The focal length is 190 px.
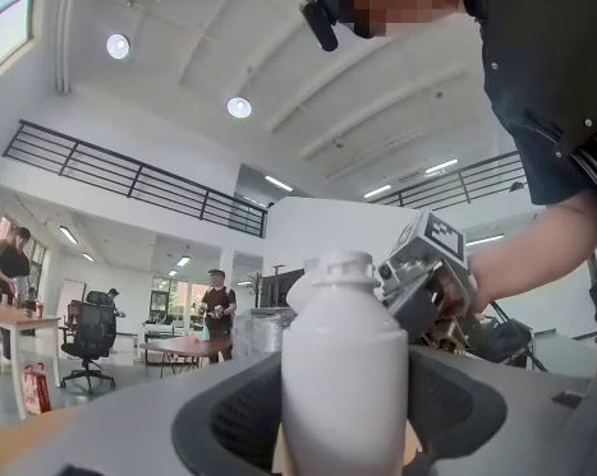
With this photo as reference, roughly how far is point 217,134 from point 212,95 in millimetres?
1261

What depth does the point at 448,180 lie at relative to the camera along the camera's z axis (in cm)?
433.3

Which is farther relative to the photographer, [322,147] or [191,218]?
[322,147]

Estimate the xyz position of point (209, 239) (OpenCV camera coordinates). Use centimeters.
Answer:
(-236.4, 1.2, 505.5)

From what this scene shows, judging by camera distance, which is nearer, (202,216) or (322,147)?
(202,216)

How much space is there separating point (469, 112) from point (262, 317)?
777.0 centimetres

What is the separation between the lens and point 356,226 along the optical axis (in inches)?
139.29

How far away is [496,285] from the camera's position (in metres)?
0.145

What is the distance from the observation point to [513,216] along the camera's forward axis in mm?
2596

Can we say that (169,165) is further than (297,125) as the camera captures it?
No

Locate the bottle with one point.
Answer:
(344,391)

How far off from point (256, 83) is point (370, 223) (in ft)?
17.804

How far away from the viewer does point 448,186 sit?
4.184 metres

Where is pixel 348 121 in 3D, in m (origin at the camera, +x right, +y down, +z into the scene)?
(1.533, -3.989, 5.913)

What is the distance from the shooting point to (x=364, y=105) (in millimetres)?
5349

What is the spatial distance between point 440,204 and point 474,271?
5.405 m

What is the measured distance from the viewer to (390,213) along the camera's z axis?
3.047 m

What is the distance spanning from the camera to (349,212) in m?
3.746
